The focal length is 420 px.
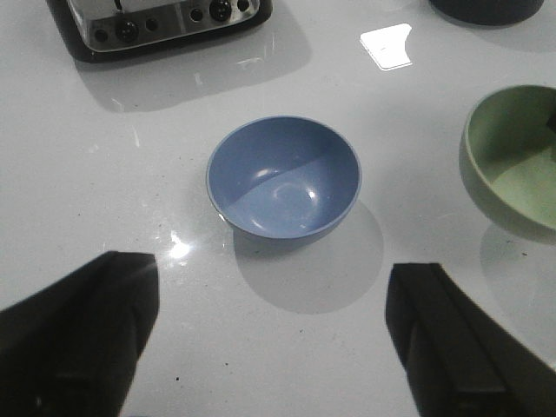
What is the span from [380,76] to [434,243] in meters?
0.231

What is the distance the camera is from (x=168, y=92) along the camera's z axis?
516 mm

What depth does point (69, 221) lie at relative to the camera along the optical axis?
412mm

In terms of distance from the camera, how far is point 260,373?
1.068 ft

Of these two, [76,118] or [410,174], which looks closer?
[410,174]

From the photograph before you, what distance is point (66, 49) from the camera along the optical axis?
0.574 metres

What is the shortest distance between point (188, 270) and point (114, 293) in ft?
0.967

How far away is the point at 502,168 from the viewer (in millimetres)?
371

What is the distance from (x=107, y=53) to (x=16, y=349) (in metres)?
0.523

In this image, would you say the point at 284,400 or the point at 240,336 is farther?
the point at 240,336

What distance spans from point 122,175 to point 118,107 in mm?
105

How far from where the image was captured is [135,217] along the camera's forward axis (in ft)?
1.353

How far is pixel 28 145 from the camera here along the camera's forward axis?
473 millimetres

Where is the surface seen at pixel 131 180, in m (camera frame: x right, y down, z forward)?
(-0.151, -0.009, 0.440)

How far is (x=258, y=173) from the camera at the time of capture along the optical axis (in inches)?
16.61

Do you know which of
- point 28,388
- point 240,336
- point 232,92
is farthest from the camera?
point 232,92

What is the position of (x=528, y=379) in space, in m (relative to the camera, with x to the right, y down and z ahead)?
(0.041, 0.031, 0.070)

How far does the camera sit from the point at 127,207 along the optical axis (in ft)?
1.376

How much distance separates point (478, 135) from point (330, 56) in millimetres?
250

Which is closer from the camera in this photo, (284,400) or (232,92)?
(284,400)

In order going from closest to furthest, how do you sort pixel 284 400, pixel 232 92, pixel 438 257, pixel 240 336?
pixel 284 400, pixel 240 336, pixel 438 257, pixel 232 92

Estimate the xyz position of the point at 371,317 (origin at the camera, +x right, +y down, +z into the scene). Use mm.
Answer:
(75, 104, 347)

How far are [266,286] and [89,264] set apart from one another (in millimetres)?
278
